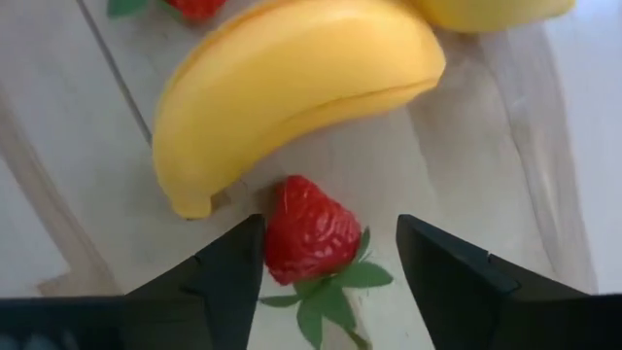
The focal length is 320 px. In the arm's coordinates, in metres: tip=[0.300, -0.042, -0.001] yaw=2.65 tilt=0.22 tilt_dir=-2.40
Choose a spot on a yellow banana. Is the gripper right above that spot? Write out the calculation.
Yellow banana: at (293, 88)
Where the gripper would land: (340, 229)
Gap right in the picture ~ -0.016 m
Gap up in the picture ~ 0.045 m
Picture right, in the arm's axes = (cos(yaw), sin(yaw)) = (cos(2.65), sin(2.65)) = (-0.882, 0.472)
Picture up, in the arm's axes = (-sin(yaw), cos(yaw)) = (-0.472, -0.882)
Move = gap right * picture right + gap up * picture up = -0.016 * (-0.882, 0.472) + 0.045 * (-0.472, -0.882) = (-0.007, -0.047) m
Goal = tip + move = (0.300, -0.042) + (-0.007, -0.047) = (0.293, -0.089) m
Length of the move = sqrt((-0.007)**2 + (-0.047)**2) = 0.048 m
Lined up (within 0.02 m)? 0.048 >= 0.02, so no
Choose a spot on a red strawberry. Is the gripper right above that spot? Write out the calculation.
Red strawberry: at (311, 236)
Where the gripper would land: (340, 229)
Gap right in the picture ~ -0.011 m
Gap up in the picture ~ 0.003 m
Picture right, in the arm's axes = (cos(yaw), sin(yaw)) = (cos(2.65), sin(2.65)) = (-0.882, 0.472)
Picture up, in the arm's axes = (-sin(yaw), cos(yaw)) = (-0.472, -0.882)
Move = gap right * picture right + gap up * picture up = -0.011 * (-0.882, 0.472) + 0.003 * (-0.472, -0.882) = (0.008, -0.008) m
Goal = tip + move = (0.300, -0.042) + (0.008, -0.008) = (0.308, -0.050) m
Length of the move = sqrt(0.008**2 + (-0.008)**2) = 0.011 m
Lined up (within 0.02 m)? 0.011 < 0.02, so yes
